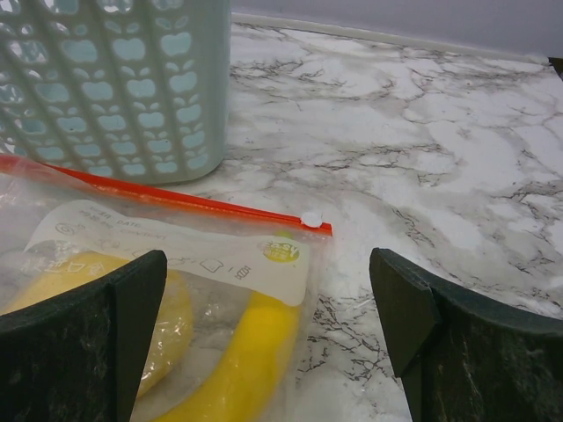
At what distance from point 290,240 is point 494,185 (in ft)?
0.670

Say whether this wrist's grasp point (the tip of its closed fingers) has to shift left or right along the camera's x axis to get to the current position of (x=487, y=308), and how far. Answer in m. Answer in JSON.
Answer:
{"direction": "right", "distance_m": 0.055}

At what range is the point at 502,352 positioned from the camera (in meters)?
0.062

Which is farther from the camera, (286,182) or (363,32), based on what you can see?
(363,32)

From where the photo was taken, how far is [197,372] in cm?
19.3

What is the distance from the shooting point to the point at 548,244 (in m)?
0.266

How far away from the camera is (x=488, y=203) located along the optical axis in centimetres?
28.6

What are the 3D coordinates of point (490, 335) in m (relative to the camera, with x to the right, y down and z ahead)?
(0.040, 0.024, 0.066)

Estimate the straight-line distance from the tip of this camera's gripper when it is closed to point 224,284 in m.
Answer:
0.032

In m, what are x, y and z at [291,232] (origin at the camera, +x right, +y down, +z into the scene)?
(0.006, 0.014, 0.238)

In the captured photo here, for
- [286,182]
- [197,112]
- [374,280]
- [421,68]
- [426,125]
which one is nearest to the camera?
[374,280]

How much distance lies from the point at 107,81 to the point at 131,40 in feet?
0.092

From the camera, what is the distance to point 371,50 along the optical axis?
42.2 cm

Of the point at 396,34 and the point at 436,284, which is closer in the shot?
the point at 436,284

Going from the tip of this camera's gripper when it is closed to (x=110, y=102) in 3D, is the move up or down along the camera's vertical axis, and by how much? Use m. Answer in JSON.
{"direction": "up", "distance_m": 0.079}

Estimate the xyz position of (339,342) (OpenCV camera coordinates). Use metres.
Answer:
(0.034, 0.079, 0.209)

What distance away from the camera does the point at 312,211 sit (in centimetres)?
26.7

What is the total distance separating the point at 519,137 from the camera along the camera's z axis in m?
0.342

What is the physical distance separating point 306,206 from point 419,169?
11.2 cm

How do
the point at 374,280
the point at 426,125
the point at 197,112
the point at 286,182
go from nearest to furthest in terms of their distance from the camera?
1. the point at 374,280
2. the point at 197,112
3. the point at 286,182
4. the point at 426,125

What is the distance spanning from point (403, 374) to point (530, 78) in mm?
451

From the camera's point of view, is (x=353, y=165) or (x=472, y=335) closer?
(x=472, y=335)

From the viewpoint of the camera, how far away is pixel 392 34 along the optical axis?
0.456 m

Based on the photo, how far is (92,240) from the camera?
16.4cm

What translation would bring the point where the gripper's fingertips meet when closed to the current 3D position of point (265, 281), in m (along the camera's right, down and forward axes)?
(-0.002, 0.017, 0.027)

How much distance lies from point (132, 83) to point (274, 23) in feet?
1.060

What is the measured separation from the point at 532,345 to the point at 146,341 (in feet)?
0.386
